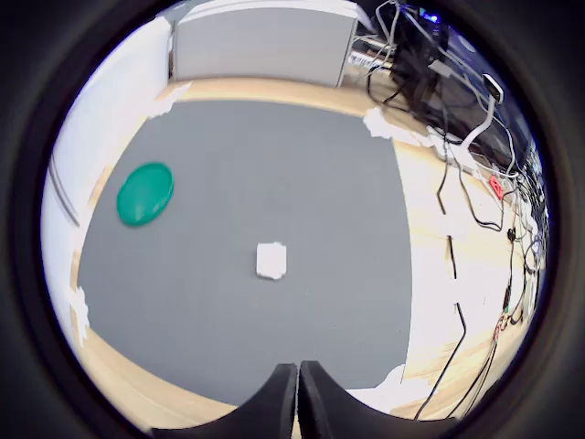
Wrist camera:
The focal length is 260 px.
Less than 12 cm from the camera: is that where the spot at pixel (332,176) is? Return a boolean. false
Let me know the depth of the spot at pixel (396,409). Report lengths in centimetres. approx. 15.7 cm
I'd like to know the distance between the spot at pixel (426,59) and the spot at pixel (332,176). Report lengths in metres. approx. 0.304 m
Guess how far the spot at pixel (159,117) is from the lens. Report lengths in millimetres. approx. 312 mm
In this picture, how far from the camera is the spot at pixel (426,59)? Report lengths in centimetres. approx. 26.1 cm
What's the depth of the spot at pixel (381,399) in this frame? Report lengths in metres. approx. 0.165 m
